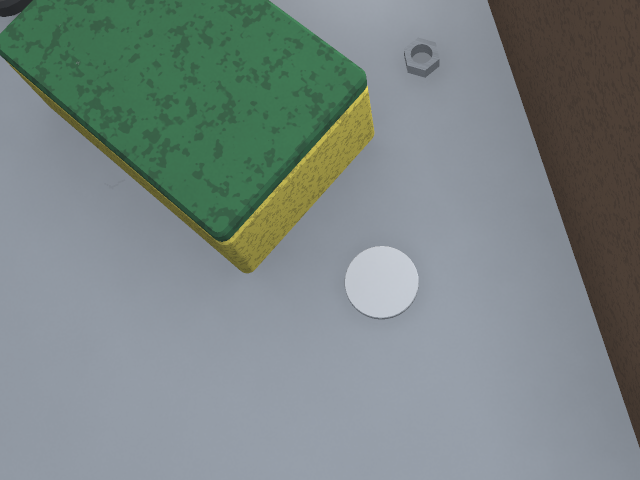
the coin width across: 0.02 m
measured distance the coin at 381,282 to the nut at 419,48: 0.07 m
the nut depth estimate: 0.27 m
